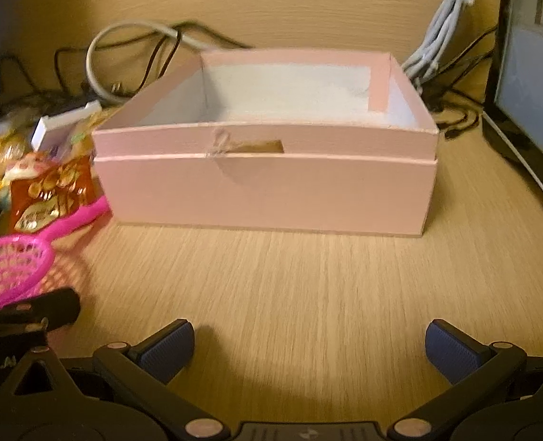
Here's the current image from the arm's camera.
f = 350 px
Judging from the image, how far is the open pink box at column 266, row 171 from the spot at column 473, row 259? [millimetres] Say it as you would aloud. one hundred thirty millimetres
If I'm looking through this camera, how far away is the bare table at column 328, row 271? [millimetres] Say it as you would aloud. one hundred eighty-eight millimetres
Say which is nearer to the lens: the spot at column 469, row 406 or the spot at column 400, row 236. the spot at column 469, row 406
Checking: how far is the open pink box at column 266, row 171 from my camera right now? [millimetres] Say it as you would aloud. one hundred ninety-two millimetres
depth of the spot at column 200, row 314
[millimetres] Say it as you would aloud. one hundred seventy-two millimetres
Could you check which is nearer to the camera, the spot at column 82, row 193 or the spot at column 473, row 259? the spot at column 473, row 259
